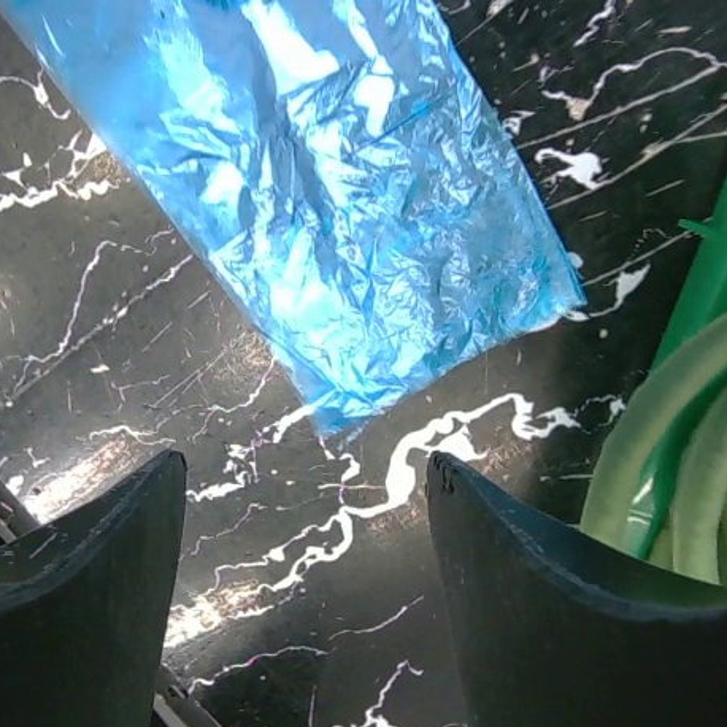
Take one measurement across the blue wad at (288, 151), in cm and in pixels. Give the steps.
Actual span: about 11.4 cm
Edges: (183, 232), (446, 32)
Span in the image = sqrt((446 - 183)^2 + (232 - 32)^2) = 330 px
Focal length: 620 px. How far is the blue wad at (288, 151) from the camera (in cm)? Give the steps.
Depth = focal length * actual span / span in the image = 620 * 11.4 / 330 = 21.4 cm
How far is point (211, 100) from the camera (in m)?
0.22
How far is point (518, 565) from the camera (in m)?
0.09
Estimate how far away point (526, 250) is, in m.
0.21
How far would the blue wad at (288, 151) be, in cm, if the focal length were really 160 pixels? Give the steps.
Depth = focal length * actual span / span in the image = 160 * 11.4 / 330 = 5.5 cm
